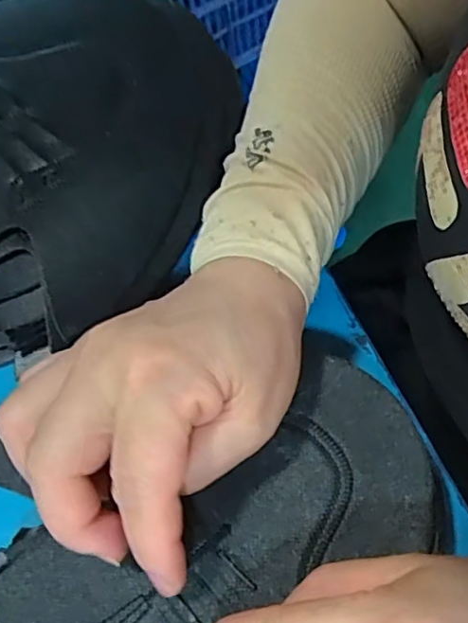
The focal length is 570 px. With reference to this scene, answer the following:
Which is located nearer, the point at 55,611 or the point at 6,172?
the point at 55,611

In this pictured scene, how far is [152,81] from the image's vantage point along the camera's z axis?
0.339m

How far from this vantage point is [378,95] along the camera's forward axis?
0.289m

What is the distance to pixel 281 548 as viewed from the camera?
8.19 inches

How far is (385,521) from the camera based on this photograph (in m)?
0.208

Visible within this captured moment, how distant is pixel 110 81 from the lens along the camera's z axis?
1.113 ft

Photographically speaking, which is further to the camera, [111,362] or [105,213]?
[105,213]

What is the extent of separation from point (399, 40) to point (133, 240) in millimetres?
160

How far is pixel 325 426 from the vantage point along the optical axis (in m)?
0.230

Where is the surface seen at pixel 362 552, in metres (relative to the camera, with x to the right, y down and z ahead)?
(0.051, 0.095, 0.203)

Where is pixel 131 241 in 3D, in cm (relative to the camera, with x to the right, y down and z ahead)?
(-4.6, -2.8, 30.5)

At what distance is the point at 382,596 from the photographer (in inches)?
6.06

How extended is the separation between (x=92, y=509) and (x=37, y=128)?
0.202 meters

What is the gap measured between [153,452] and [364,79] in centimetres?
20.2

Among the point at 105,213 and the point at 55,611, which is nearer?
the point at 55,611

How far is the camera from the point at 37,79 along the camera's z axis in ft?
1.111

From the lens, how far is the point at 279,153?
25.8cm

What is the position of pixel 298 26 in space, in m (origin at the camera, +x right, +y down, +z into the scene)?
(0.035, -0.126, 0.302)

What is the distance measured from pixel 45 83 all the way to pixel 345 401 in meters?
0.224

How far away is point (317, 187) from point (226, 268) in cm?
5.5

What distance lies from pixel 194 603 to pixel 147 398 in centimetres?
8.7
